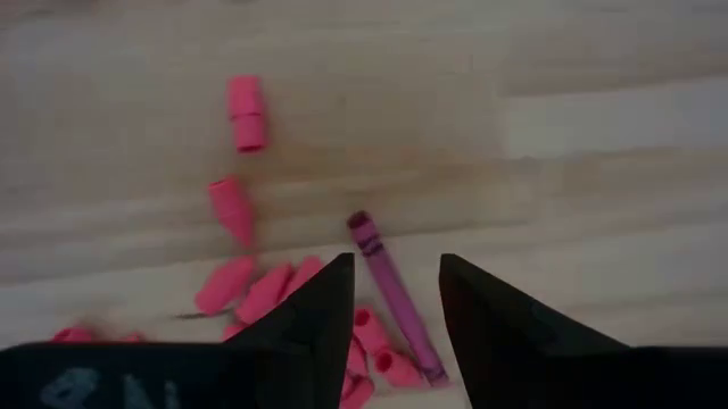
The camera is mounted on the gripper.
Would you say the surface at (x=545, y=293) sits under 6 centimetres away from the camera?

No.

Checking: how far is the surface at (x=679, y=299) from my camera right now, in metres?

Estimated at 0.16 metres.

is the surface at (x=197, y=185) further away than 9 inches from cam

No.

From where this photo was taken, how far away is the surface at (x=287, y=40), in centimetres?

Close to 12 centimetres.

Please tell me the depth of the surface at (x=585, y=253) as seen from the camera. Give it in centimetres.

Estimated at 15 centimetres.

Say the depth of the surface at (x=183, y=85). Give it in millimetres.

120 millimetres, roughly.

